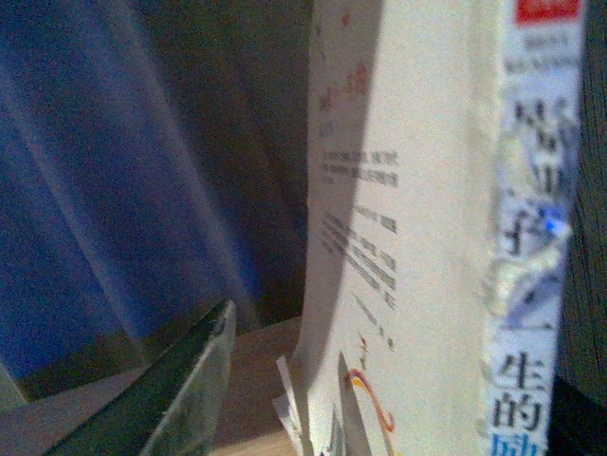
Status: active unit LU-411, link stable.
> Checking: how far is the book at 417,238 from my camera right now, in m?
0.069 m.
> how much do we translate the arm in the plane perpendicular to the gripper's axis to target the book at 417,238
(Unit: m)
Right 0.012 m; up 0.034 m.
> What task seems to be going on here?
The gripper seems to be picking up or placing an upright book.
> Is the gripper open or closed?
Open
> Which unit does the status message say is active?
LU-411
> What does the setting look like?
It is a dim scene with a brownish flat surface and a dark blue backdrop.
